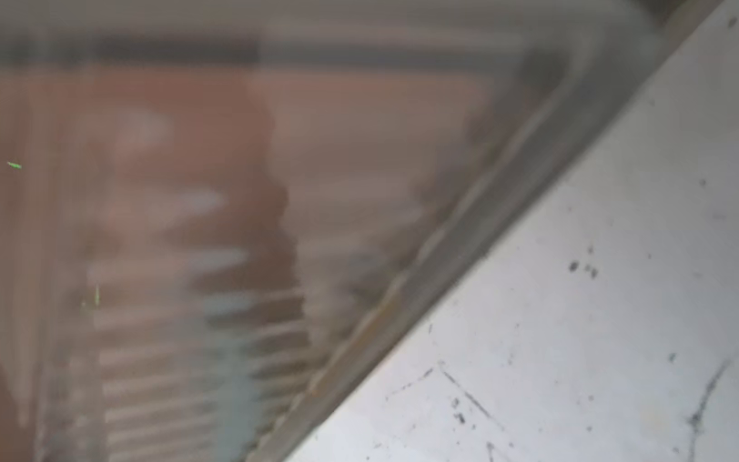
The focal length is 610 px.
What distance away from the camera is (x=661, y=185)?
14.1 cm

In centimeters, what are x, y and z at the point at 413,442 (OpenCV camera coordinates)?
(1.2, 6.4, 20.7)

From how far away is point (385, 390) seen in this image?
0.22 meters

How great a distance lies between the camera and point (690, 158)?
13.6 centimetres

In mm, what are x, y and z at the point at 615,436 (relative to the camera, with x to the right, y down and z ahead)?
(52, 43, 152)

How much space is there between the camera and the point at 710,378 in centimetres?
13.6

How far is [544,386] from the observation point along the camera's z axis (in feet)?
0.55

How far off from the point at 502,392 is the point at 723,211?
6.9cm

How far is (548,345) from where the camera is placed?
164mm

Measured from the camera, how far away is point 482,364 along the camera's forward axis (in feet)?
0.59

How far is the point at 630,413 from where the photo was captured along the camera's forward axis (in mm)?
149

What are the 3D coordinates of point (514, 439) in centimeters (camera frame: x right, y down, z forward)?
(3.6, 5.1, 17.4)

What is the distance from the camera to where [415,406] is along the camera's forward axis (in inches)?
8.04
